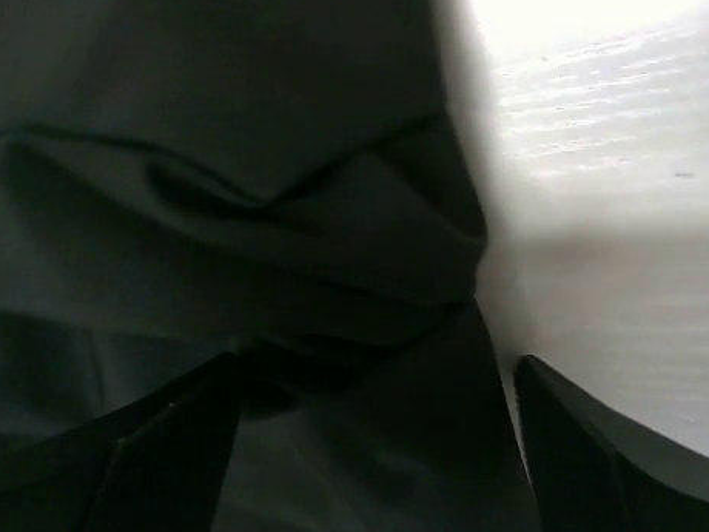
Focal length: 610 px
- 3D distance between the spot at (222,162) and the spot at (571,352): 85 mm
- the spot at (672,404) depth value: 125 mm
- the spot at (534,383) z distance from camera: 130 mm
